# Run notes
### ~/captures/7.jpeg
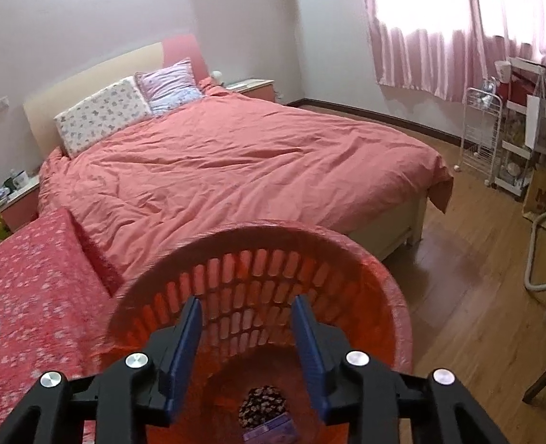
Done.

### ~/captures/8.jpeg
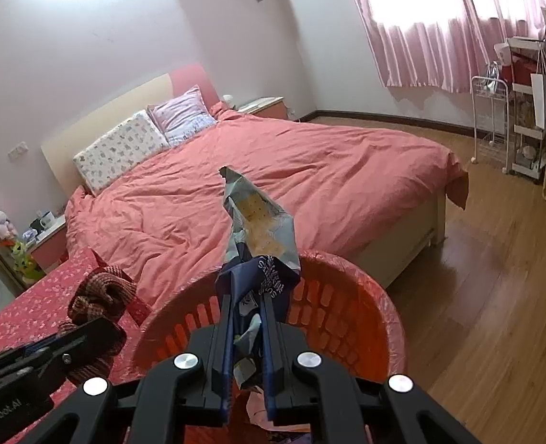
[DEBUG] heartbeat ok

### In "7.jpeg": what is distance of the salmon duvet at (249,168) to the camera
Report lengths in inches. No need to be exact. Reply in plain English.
The salmon duvet at (249,168) has a depth from the camera of 39 inches.

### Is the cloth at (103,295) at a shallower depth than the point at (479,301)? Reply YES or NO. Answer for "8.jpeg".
YES

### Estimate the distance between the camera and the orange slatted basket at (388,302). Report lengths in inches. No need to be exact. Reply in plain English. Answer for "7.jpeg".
The depth of the orange slatted basket at (388,302) is 9 inches.

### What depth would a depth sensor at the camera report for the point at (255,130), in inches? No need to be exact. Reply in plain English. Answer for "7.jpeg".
From where the picture was taken, the point at (255,130) is about 51 inches away.

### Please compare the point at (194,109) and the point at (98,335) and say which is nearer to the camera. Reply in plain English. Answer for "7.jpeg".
Comparing the point at (194,109) and the point at (98,335), the smaller distance from the camera belongs to the point at (98,335).

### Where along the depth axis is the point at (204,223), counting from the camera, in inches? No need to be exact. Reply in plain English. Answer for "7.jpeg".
The estimated depth of the point at (204,223) from the camera is 30 inches.

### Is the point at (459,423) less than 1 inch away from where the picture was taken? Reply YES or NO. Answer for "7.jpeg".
NO

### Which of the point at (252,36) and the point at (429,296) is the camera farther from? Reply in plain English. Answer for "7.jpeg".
Between the point at (252,36) and the point at (429,296), the one lying at greater depth is the point at (252,36).

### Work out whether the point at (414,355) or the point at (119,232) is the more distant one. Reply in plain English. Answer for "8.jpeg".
Between the point at (414,355) and the point at (119,232), the more distant from the lens is the point at (119,232).

